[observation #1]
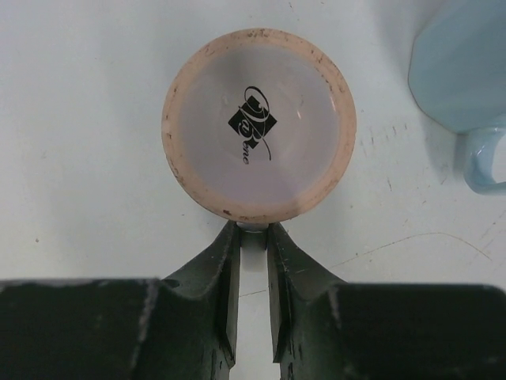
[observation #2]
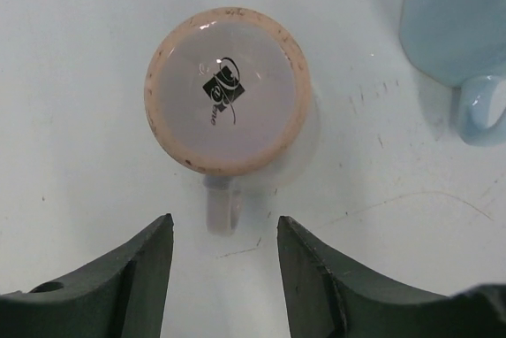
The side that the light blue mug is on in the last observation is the right.
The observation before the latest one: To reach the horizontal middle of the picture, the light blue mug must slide left.
